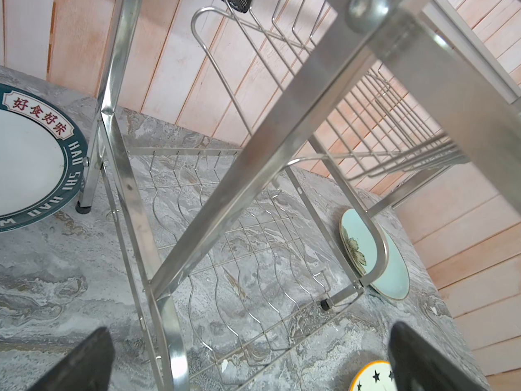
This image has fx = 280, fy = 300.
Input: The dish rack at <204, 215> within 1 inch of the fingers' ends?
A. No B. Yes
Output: A. No
